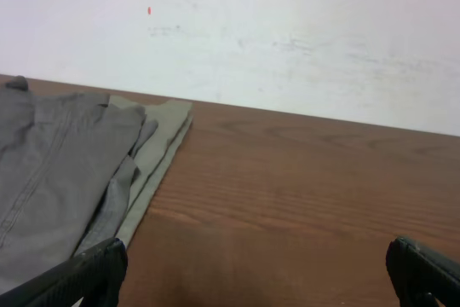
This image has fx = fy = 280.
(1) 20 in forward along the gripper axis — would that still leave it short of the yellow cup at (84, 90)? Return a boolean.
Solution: No yellow cup in view, so I can't say.
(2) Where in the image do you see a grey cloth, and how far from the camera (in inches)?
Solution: (43, 180), 11.8 in
